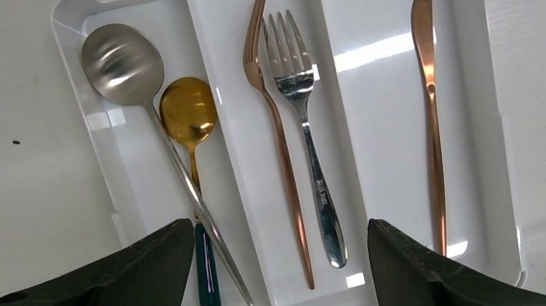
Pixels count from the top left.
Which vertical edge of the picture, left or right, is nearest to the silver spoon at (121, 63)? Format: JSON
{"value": "left"}
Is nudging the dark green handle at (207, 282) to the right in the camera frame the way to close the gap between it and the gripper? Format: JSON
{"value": "yes"}
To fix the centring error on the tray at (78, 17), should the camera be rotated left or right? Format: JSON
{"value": "left"}
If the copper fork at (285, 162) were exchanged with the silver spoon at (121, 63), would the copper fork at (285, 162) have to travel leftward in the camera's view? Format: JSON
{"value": "yes"}
